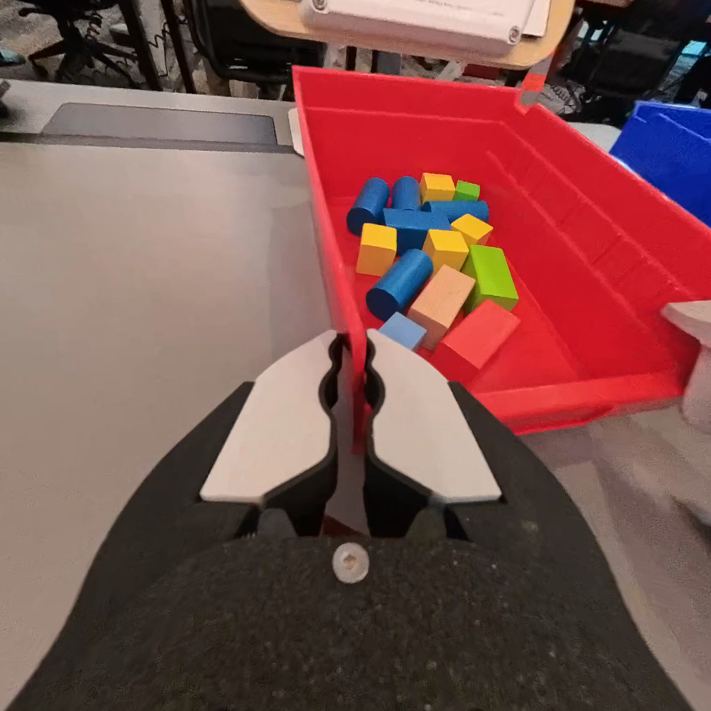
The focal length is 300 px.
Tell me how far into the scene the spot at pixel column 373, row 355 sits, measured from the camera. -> The depth is 10.9 centimeters.
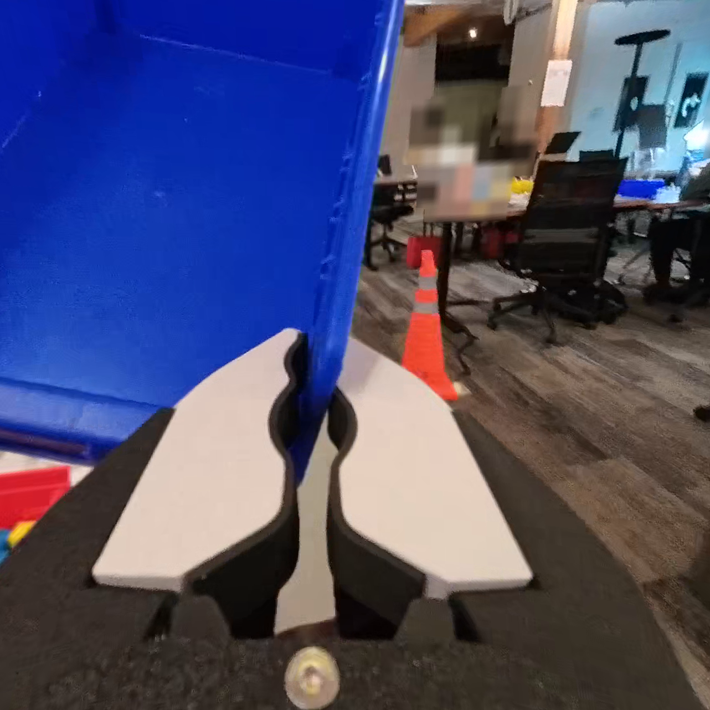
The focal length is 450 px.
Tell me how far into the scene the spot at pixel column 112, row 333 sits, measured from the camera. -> The depth is 19.3 centimeters.
